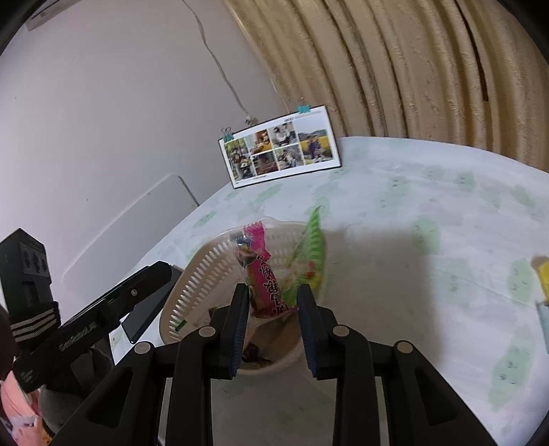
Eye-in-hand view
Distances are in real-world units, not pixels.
Say how far point (186, 62) is from point (383, 318).

About 47.6 inches.

How far back from the lens is point (383, 318)?

About 7.0 inches.

Point (232, 253): less than 6 inches from camera? Return a boolean.

False

what depth is point (426, 130) at

About 26.2 inches.

Determine the additional camera distance of point (219, 74) over point (282, 379).

About 29.0 inches.

is point (112, 167) closer than 20 inches to the camera
Return a boolean.

False

Find the depth of point (186, 62).

About 30.9 inches.

